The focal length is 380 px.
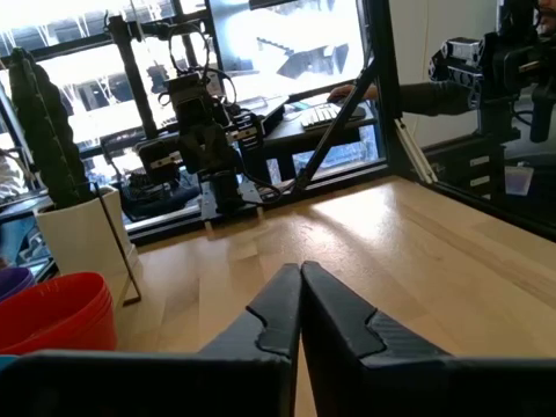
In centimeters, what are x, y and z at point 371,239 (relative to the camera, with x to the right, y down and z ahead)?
(13.9, 4.6, 56.7)

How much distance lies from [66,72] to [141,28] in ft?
7.603

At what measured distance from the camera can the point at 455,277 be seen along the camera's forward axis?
42.8cm

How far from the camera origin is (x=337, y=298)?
0.079 metres

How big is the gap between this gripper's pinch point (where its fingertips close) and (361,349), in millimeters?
51

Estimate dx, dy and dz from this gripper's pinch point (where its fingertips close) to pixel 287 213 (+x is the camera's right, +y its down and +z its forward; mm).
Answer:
(12, -10, 645)

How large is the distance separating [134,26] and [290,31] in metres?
2.221

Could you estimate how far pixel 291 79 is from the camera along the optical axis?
10.955 feet

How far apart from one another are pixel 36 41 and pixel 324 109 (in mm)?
2843

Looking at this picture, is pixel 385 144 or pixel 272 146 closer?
pixel 385 144

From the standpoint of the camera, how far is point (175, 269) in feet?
2.027

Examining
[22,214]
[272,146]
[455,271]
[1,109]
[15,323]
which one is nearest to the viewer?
[15,323]

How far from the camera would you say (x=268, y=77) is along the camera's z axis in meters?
3.301

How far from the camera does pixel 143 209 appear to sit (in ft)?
9.002

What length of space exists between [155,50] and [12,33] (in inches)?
97.33

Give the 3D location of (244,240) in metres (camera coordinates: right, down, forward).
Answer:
(-0.060, 0.057, 0.673)

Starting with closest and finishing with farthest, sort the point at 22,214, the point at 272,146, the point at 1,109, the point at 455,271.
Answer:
the point at 455,271, the point at 272,146, the point at 22,214, the point at 1,109

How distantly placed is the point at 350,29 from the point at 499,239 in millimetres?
3261

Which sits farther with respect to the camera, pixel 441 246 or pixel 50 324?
pixel 441 246

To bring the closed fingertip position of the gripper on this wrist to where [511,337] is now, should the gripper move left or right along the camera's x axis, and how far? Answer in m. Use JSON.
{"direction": "right", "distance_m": 0.195}

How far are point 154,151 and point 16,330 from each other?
307 mm

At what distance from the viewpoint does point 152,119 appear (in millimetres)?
1338

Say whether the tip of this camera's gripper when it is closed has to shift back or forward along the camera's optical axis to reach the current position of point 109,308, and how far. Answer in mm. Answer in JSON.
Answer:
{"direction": "forward", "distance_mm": 235}

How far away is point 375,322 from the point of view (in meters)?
0.068

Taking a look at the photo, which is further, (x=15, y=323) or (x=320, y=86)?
(x=320, y=86)

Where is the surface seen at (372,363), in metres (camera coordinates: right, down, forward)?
(0.014, 0.022, 0.054)

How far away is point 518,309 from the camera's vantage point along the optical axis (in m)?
0.357
